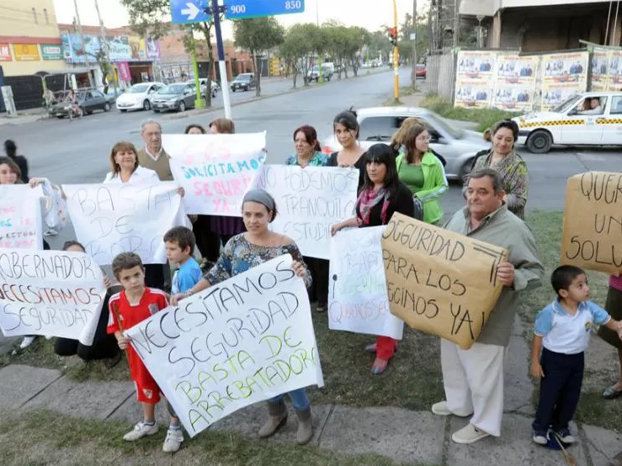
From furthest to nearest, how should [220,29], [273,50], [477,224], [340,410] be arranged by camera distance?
[273,50] → [220,29] → [340,410] → [477,224]

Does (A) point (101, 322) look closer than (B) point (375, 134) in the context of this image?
Yes

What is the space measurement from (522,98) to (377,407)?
1776 centimetres

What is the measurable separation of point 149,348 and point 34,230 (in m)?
2.35

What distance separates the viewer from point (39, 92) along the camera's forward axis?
3559 centimetres

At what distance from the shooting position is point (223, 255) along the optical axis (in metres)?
3.23

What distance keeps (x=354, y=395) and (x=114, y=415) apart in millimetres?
1828

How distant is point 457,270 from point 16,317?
355 cm

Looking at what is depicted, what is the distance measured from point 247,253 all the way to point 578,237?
7.12 ft

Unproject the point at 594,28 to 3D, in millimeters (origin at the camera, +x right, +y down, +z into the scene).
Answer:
(14618, -10550, 25590)

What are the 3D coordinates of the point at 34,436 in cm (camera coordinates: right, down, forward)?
(-199, 147, 363)

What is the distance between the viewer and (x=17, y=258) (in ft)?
13.0

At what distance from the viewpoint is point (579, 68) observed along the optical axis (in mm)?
17150

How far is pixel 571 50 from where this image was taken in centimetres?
1718

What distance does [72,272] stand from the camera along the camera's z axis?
3823 millimetres

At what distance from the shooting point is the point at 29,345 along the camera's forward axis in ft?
16.1

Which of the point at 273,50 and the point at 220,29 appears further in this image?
the point at 273,50

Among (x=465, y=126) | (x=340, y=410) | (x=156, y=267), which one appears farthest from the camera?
(x=465, y=126)

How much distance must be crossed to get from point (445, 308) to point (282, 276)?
0.97m

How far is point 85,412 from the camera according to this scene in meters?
3.88

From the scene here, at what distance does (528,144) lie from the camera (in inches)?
532

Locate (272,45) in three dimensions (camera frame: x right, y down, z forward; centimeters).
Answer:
(-288, -1402, 3761)

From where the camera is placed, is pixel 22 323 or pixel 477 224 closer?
pixel 477 224
